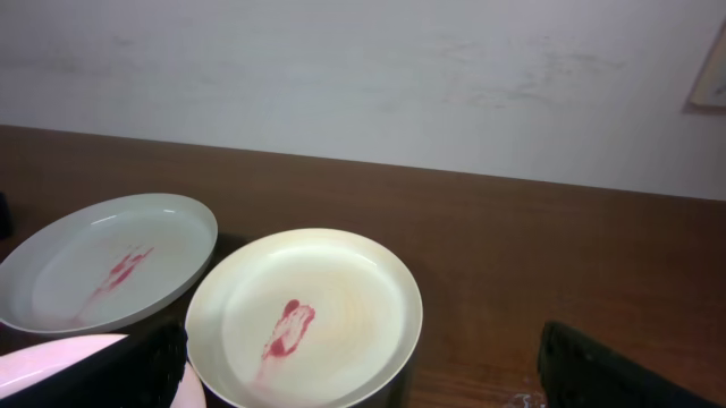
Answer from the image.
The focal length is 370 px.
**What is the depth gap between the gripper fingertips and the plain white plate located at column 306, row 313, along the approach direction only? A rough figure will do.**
around 17cm

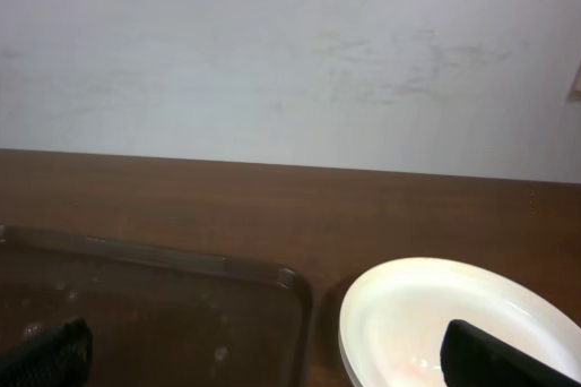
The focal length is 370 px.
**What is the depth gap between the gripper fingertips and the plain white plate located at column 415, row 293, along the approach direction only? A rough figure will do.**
around 20cm

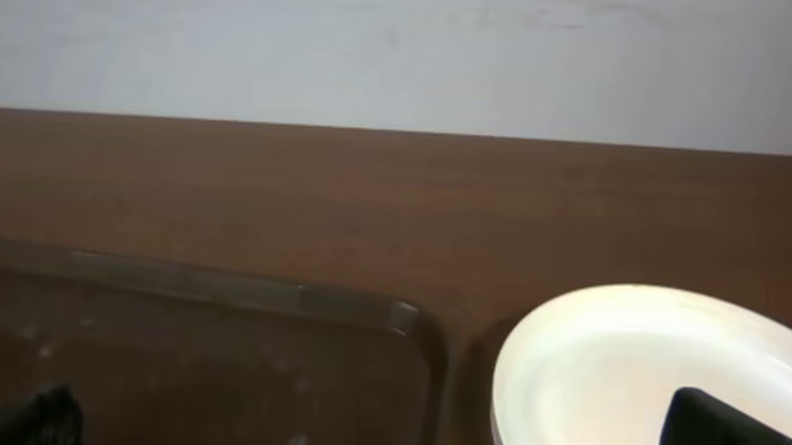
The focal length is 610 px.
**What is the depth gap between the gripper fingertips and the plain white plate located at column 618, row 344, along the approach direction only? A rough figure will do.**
around 21cm

